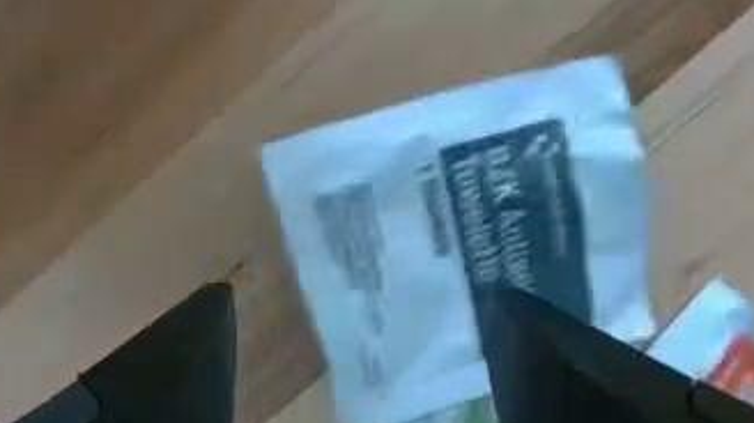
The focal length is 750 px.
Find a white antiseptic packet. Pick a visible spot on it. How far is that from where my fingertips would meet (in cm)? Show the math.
Where the fingertips would meet: pixel (372, 324), depth ≈ 11.0 cm
White antiseptic packet: pixel (465, 191), depth ≈ 11.6 cm
Ahead = object depth - fingertip depth = 11.6 - 11.0 = 0.6 cm
Right of the fingertips ≈ 1.5 cm
Down from the fingertips ≈ -1.9 cm
Distance = √(ahead² + right² + down²) = √(0.6² + 1.5² + (-1.9)²) = 2.5 cm
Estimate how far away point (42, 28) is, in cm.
10.2
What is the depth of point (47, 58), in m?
0.103
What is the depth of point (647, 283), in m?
0.127
